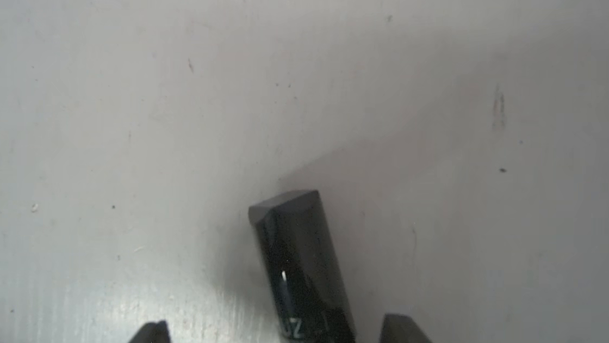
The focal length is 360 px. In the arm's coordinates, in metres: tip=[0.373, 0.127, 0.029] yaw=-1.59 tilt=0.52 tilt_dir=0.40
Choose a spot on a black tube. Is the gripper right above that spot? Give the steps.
Black tube: pixel (296, 264)
Going straight down, the gripper lands at: (271, 298)
Error right in the image ≈ 0.011 m
Error up in the image ≈ 0.018 m
Image right, in the arm's axes = (cos(yaw), sin(yaw)) = (cos(-1.59), sin(-1.59)) = (-0.019, -1.000)
Image up, in the arm's axes = (-sin(yaw), cos(yaw)) = (1.000, -0.019)
Move = error right · image right + error up · image up = 0.011 · (-0.019, -1.000) + 0.018 · (1.000, -0.019) = (0.018, -0.011) m
Target = tip + move = (0.373, 0.127) + (0.018, -0.011) = (0.391, 0.116) m
Length of the move = √(0.018² + (-0.011)²) = 0.021 m
Lined up (within 0.02 m)? 0.021 ≥ 0.02, so no
